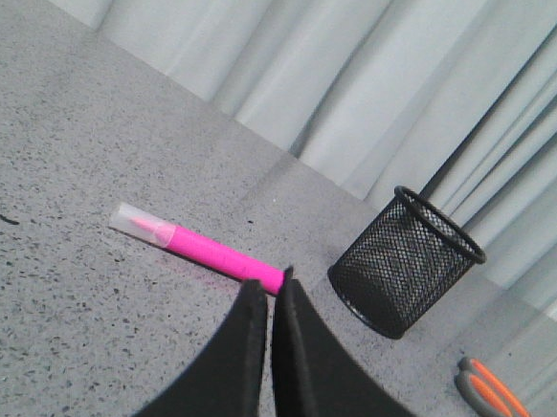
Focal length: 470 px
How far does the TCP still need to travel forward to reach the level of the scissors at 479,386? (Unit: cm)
~20 centimeters

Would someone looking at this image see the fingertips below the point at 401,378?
No

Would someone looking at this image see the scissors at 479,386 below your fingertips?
Yes

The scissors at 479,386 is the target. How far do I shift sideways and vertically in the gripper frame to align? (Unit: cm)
Right by 17 centimeters, down by 22 centimeters

